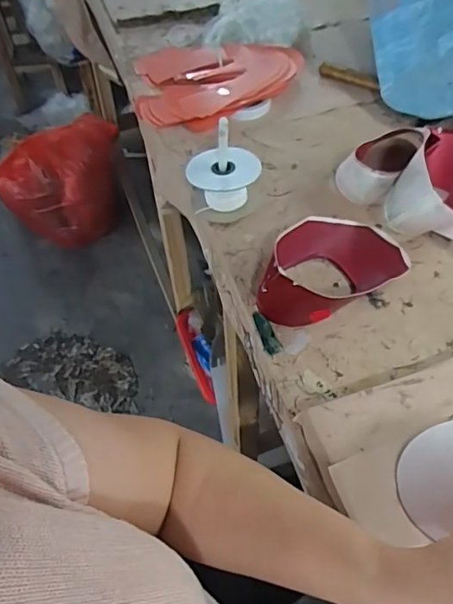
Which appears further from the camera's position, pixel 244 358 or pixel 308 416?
pixel 244 358

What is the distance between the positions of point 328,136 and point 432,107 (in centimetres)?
15.2

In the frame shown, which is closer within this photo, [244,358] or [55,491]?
[55,491]

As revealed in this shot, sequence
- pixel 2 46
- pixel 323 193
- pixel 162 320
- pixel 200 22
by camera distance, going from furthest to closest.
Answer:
pixel 2 46 → pixel 162 320 → pixel 200 22 → pixel 323 193

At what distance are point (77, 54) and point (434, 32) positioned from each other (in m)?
1.09

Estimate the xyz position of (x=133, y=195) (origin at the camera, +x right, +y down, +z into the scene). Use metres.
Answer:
(-0.278, -0.318, 1.600)

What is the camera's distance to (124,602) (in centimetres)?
24.6

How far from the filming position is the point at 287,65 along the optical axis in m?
0.84

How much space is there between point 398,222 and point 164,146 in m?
0.38

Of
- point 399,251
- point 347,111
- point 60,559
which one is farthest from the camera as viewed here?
point 347,111

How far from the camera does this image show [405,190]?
0.58 metres

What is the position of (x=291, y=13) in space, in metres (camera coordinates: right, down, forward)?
(0.111, -0.476, 0.892)

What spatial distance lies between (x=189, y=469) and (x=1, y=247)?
144.0cm

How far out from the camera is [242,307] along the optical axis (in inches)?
22.86

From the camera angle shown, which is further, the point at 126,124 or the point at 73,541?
the point at 126,124

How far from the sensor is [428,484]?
1.304 ft

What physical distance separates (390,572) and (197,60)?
0.80m

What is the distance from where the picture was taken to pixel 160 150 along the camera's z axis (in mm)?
804

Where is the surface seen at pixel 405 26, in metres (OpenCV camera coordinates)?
(0.269, -0.407, 0.785)

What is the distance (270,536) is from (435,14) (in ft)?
2.58

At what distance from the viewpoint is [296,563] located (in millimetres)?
316

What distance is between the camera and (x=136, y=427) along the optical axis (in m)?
0.37

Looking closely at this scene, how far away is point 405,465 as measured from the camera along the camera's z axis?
414mm
